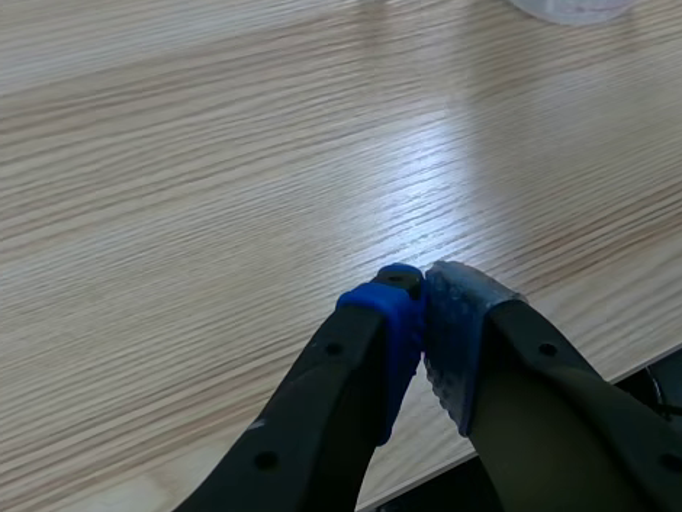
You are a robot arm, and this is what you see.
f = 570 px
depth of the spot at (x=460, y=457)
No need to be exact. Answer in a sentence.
Measured from the camera, the spot at (x=460, y=457) is 17cm away.

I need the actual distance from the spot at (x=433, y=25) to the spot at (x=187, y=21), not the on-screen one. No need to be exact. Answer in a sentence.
The distance from the spot at (x=433, y=25) to the spot at (x=187, y=21) is 11cm.

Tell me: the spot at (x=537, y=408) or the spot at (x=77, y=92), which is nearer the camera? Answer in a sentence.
Between the spot at (x=537, y=408) and the spot at (x=77, y=92), the one closer to the camera is the spot at (x=537, y=408).

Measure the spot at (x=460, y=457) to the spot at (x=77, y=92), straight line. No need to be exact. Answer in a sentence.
From the spot at (x=460, y=457) to the spot at (x=77, y=92) it is 20cm.

